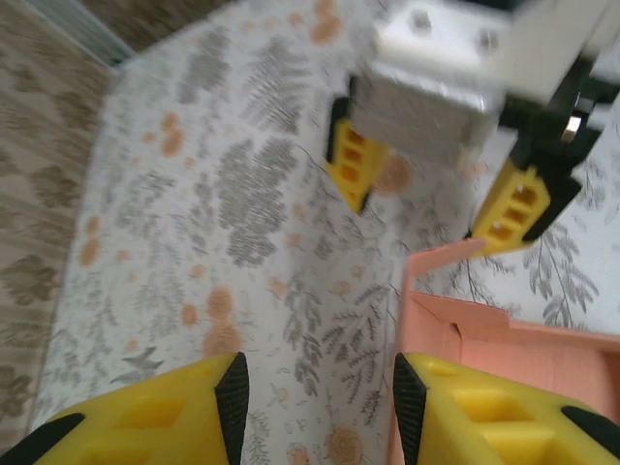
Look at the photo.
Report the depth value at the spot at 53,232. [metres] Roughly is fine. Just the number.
0.54
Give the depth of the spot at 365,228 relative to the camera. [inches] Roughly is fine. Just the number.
13
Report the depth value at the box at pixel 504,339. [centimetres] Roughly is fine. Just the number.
24
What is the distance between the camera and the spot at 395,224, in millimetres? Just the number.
316
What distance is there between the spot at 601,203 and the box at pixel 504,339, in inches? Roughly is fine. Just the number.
5
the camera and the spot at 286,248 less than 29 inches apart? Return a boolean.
true
